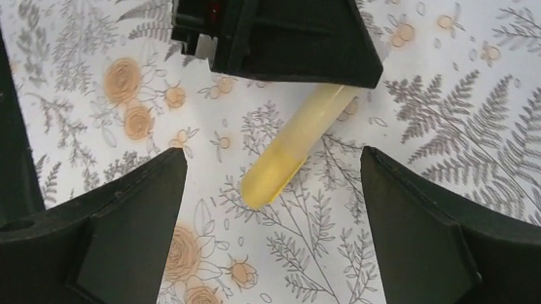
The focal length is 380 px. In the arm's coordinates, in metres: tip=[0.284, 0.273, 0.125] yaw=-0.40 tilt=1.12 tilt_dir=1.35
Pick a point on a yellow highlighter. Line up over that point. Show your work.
Yellow highlighter: at (285, 156)
Spot straight below the gripper: (330, 170)
Offset right in the image ≈ -0.015 m
Offset up in the image ≈ 0.005 m
Image right, in the arm's axes = (cos(yaw), sin(yaw)) = (cos(-0.40), sin(-0.40)) = (0.921, -0.389)
Image up, in the arm's axes = (-sin(yaw), cos(yaw)) = (0.389, 0.921)
Move = offset right × image right + offset up × image up = -0.015 × (0.921, -0.389) + 0.005 × (0.389, 0.921) = (-0.012, 0.010) m
Goal = tip + move = (0.284, 0.273) + (-0.012, 0.010) = (0.272, 0.283) m
Length of the move = √((-0.012)² + 0.010²) = 0.016 m
Lined up before the move (within 0.02 m)? 0.016 < 0.02, so yes
